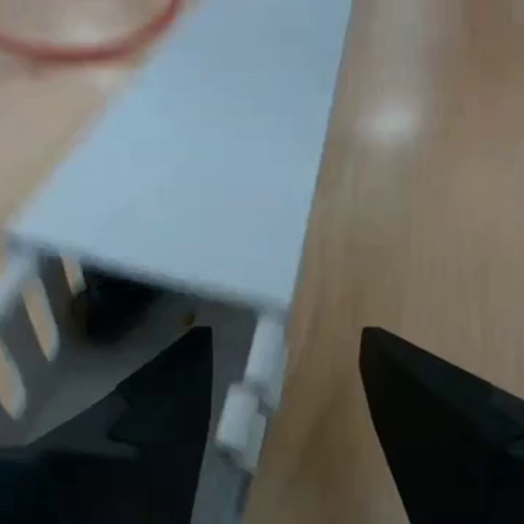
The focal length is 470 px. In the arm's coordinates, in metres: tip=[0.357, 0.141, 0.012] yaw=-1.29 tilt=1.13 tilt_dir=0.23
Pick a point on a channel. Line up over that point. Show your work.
Channel: pixel (195, 175)
Where the gripper would land: (282, 385)
Gap right in the image: about -0.025 m
Gap up in the image: about 0.015 m
Image right, in the arm's axes = (cos(yaw), sin(yaw)) = (cos(-1.29), sin(-1.29)) = (0.277, -0.961)
Image up, in the arm's axes = (-sin(yaw), cos(yaw)) = (0.961, 0.277)
Move = gap right * image right + gap up * image up = -0.025 * (0.277, -0.961) + 0.015 * (0.961, 0.277) = (0.007, 0.028) m
New position = tip + move = (0.357, 0.141) + (0.007, 0.028) = (0.364, 0.169) m
Length of the move = sqrt(0.007^2 + 0.028^2) = 0.029 m
Lined up to begin with (within 0.02 m)? 0.029 >= 0.02, so no
